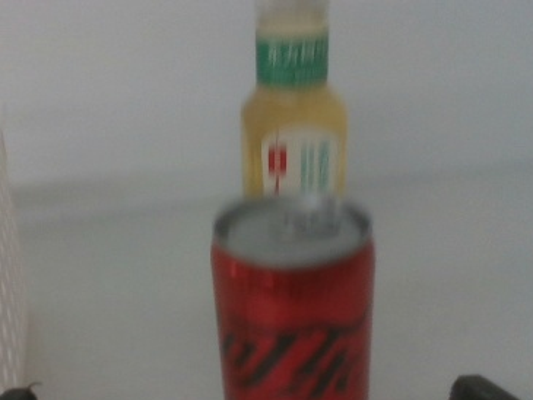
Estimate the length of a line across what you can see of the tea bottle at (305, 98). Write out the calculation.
Real size ≈ 5.2 cm
Edge pixels: (248, 98), (340, 98)
Apparent size = 340 - 248 = 92 px
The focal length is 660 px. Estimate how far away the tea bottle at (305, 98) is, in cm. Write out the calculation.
Depth = focal length * real size / apparent size = 660 * 5.2 / 92 = 37.3 cm
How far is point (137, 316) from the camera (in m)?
0.445
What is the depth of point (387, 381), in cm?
37.3
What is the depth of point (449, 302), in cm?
43.6
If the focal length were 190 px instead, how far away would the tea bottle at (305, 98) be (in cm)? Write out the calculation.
Depth = focal length * real size / apparent size = 190 * 5.2 / 92 = 10.7 cm
